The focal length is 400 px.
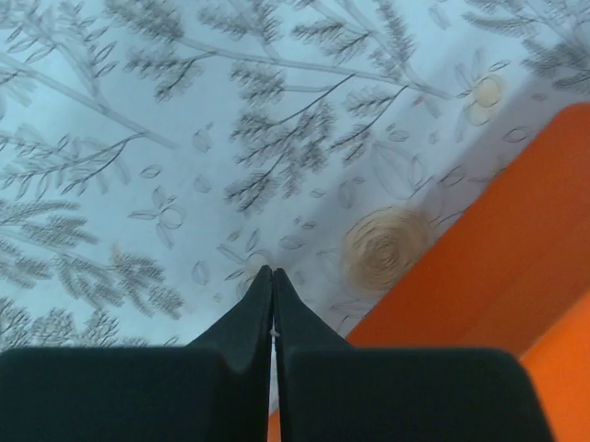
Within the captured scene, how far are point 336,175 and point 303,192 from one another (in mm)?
14

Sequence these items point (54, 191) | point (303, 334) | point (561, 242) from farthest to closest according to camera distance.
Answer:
point (54, 191), point (561, 242), point (303, 334)

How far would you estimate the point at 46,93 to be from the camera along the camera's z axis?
125mm

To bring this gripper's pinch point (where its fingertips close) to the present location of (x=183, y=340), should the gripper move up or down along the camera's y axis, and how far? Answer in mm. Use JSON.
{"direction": "down", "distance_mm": 27}

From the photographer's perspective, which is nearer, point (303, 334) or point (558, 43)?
point (303, 334)

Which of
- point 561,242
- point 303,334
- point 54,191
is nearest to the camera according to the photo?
point 303,334

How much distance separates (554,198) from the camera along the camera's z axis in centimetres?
12.7

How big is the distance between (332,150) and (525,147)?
0.08m

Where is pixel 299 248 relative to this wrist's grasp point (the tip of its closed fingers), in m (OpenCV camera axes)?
(0.009, -0.010, 0.004)

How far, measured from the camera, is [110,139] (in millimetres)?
132

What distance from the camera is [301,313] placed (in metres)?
0.10

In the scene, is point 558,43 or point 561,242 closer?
point 561,242

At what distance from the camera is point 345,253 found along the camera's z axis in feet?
0.51

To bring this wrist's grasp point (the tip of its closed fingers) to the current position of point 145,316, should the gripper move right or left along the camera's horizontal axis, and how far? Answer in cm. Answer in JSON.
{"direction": "left", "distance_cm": 5.0}

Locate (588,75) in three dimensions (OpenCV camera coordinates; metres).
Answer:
(0.111, -0.055, 0.154)

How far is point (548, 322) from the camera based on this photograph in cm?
9.9

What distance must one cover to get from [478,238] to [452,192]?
0.074 ft

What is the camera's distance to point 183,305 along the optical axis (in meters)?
0.15

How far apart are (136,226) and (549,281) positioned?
130mm

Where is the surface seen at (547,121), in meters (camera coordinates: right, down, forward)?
(0.097, -0.039, 0.156)

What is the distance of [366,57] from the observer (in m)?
0.14

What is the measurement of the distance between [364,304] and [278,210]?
0.178ft

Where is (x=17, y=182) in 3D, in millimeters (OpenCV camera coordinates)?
(-95, -13, 130)

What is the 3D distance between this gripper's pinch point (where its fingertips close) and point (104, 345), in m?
0.07

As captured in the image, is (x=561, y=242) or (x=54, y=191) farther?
(x=54, y=191)

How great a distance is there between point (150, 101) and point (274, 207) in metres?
0.06

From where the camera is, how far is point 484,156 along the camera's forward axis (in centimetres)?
15.5
